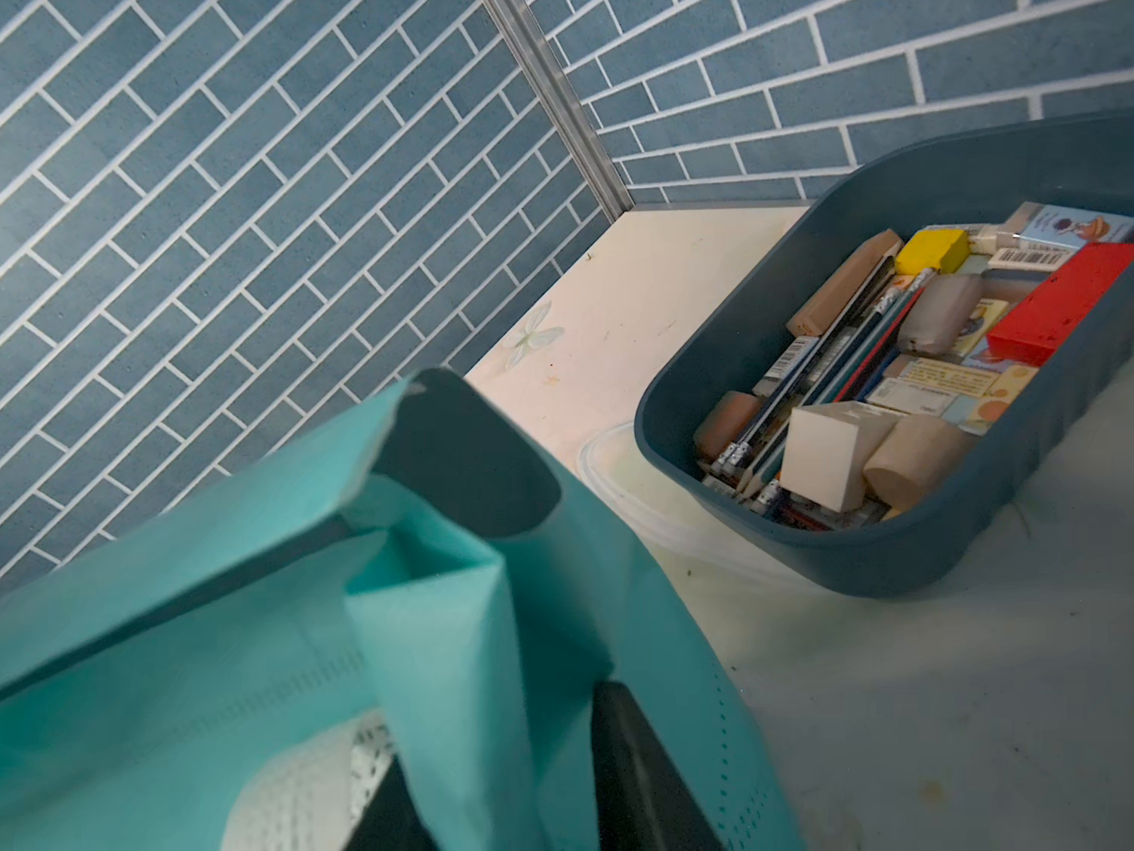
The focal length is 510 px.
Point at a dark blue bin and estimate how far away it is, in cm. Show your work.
Pixel: (983, 166)
Edges: (824, 195), (1081, 413)
Apparent size = √((1081 - 824)² + (413 - 195)²) = 337 px
Real size ≈ 17.8 cm
Depth = focal length · real size / apparent size = 510 · 17.8 / 337 = 26.9 cm
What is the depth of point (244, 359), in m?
0.672
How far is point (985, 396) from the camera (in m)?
0.226
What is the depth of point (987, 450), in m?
0.184
